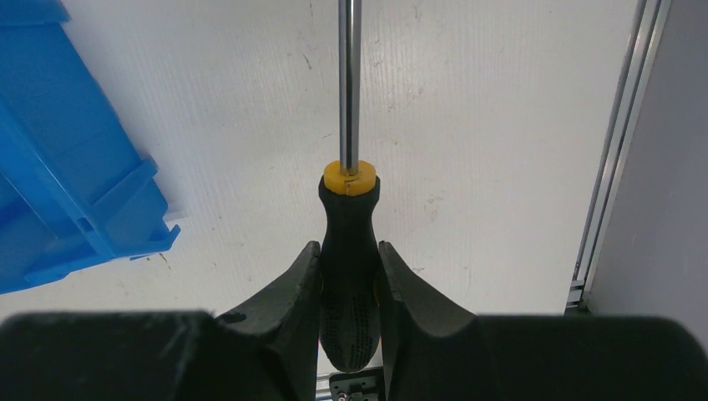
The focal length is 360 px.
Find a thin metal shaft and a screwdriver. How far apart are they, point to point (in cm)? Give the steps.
Thin metal shaft: pixel (350, 35), depth ≈ 10.3 cm
Screwdriver: pixel (350, 184), depth ≈ 12.2 cm
Offset in the image plane ≈ 4.2 cm
Depth offset = 12.2 - 10.3 = 1.9 cm
Straight-line distance = sqrt(offset in the image plane^2 + depth offset^2) = sqrt(4.2^2 + 1.9^2) = 4.6 cm
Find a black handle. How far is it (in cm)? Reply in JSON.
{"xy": [350, 259], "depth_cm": 13.1}
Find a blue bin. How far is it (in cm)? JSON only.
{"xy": [82, 200], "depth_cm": 24.7}
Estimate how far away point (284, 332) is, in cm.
6.3
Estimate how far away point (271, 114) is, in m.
0.332
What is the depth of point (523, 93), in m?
0.341
